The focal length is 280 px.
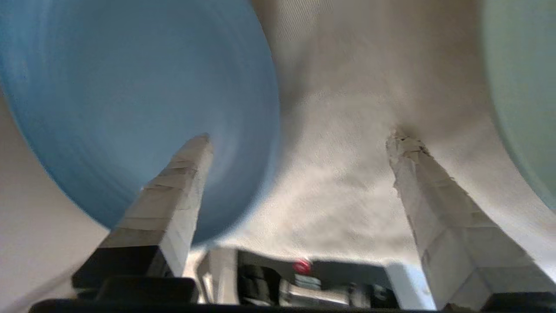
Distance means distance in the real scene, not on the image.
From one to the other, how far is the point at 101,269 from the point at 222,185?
117 mm

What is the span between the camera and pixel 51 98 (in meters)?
0.185

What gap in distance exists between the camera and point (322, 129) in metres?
0.160

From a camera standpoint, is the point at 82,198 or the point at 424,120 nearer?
the point at 424,120

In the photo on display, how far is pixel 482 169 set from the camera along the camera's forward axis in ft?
0.444

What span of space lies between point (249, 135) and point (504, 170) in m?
0.134

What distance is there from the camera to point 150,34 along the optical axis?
16.4 cm

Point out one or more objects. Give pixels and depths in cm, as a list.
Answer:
- plate (130, 87): 18.0 cm

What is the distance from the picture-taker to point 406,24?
0.403 feet

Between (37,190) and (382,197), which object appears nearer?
(382,197)

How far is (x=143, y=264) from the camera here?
6.9 centimetres

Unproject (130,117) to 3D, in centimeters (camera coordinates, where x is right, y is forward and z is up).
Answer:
(-10.2, 18.9, 2.7)

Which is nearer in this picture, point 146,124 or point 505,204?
point 505,204

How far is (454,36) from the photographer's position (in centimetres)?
11.8

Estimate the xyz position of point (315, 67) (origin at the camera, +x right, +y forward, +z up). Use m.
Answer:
(0.019, 0.145, 0.047)

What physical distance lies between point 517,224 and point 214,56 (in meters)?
0.182

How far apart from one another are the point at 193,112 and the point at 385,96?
112 mm

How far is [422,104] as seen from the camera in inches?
5.32
